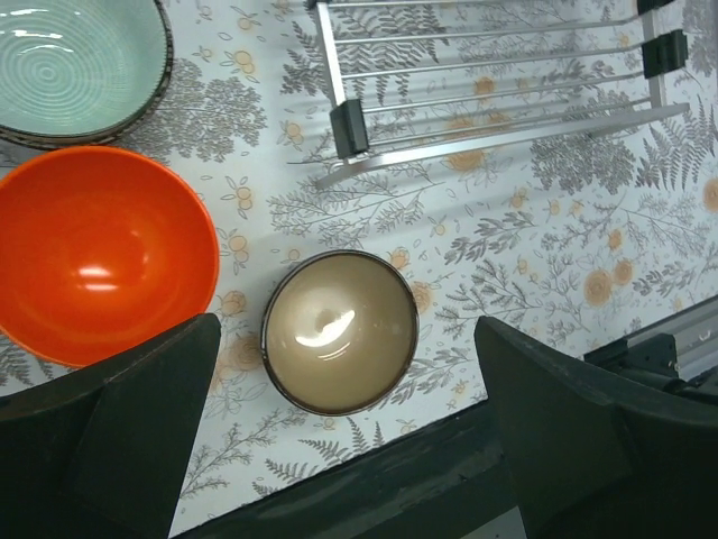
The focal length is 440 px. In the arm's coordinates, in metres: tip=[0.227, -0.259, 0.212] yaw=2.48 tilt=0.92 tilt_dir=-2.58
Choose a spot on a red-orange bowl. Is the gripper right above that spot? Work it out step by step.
Red-orange bowl: pixel (95, 263)
Where the gripper would land: (242, 290)
Gap right in the image: about -0.092 m
Gap up in the image: about 0.021 m
Image right, in the arm's axes = (cos(yaw), sin(yaw)) = (cos(2.48), sin(2.48)) = (-0.789, 0.614)
Image up, in the arm's axes = (-sin(yaw), cos(yaw)) = (-0.614, -0.789)
Move = gap right * image right + gap up * image up = -0.092 * (-0.789, 0.614) + 0.021 * (-0.614, -0.789) = (0.060, -0.073) m
Goal = tip + move = (0.227, -0.259) + (0.060, -0.073) = (0.287, -0.332) m
Distance to move = sqrt(0.060^2 + (-0.073)^2) = 0.094 m
Lined up (within 0.02 m)? 0.094 >= 0.02, so no
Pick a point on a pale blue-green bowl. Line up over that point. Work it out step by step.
Pale blue-green bowl: pixel (73, 67)
Where the gripper would land: (242, 290)
Gap right in the image: about -0.102 m
Gap up in the image: about 0.134 m
Image right, in the arm's axes = (cos(yaw), sin(yaw)) = (cos(2.48), sin(2.48)) = (-0.789, 0.614)
Image up, in the arm's axes = (-sin(yaw), cos(yaw)) = (-0.614, -0.789)
Move = gap right * image right + gap up * image up = -0.102 * (-0.789, 0.614) + 0.134 * (-0.614, -0.789) = (-0.002, -0.168) m
Goal = tip + move = (0.227, -0.259) + (-0.002, -0.168) = (0.225, -0.427) m
Distance to move = sqrt((-0.002)^2 + (-0.168)^2) = 0.168 m
Lined up to begin with (within 0.02 m)? 0.168 >= 0.02, so no
